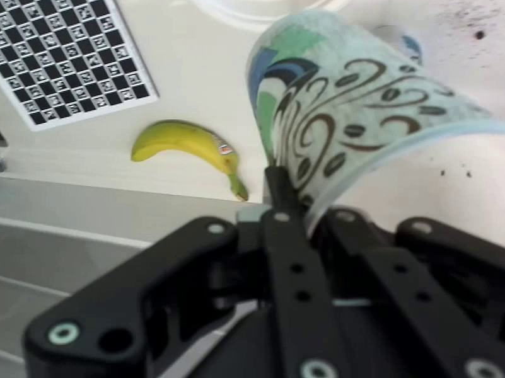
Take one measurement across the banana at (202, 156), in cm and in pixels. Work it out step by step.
Physical span ≈ 15.0 cm
Opposite edges: (139, 133), (238, 169)
Apparent span = √((238 − 139)² + (169 − 133)²) = 105 px
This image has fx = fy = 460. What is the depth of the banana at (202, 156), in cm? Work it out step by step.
Depth = focal length × physical span ÷ apparent span = 460 × 15.0 ÷ 105 = 65.7 cm
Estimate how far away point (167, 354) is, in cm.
10.4
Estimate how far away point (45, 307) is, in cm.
70.7
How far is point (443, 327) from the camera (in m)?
0.079
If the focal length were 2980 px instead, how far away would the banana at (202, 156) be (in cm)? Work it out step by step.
Depth = focal length × physical span ÷ apparent span = 2980 × 15.0 ÷ 105 = 425.7 cm
